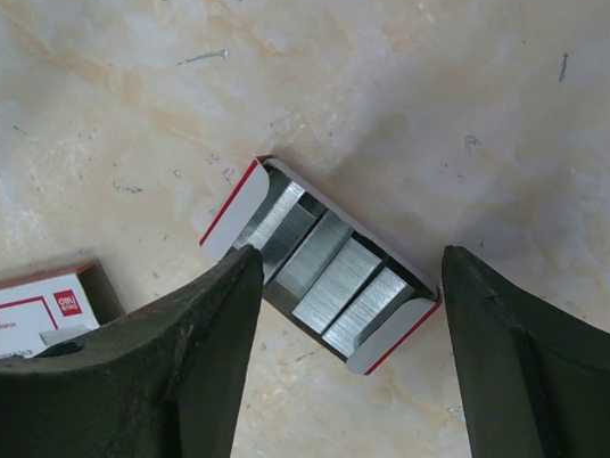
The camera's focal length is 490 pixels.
Work out how far the gripper fingertips are from the box near [344, 287]. Answer: 0.5 in
